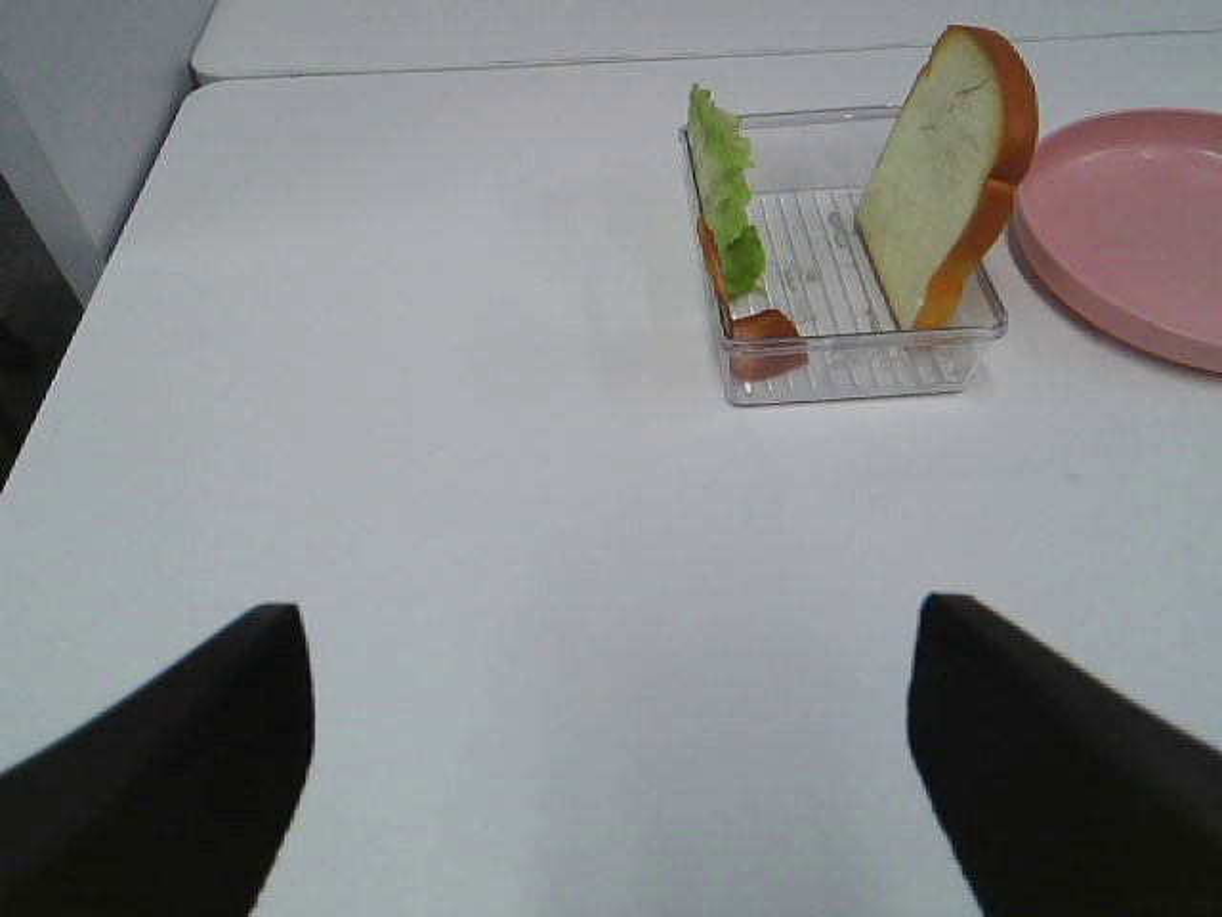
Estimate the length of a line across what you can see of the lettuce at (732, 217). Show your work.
Actual size ~ 10.2 cm
Endpoints: (711, 97), (746, 290)
Size in pixels = sqrt((746 - 711)**2 + (290 - 97)**2) = 196 px
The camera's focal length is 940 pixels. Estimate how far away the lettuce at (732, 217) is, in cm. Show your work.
Distance = focal length * actual size / size in pixels = 940 * 10.2 / 196 = 48.9 cm
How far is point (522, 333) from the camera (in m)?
0.513
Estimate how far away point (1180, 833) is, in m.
0.070
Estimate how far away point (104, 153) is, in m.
0.587
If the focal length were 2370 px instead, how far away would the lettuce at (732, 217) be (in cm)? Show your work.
Distance = focal length * actual size / size in pixels = 2370 * 10.2 / 196 = 123.3 cm
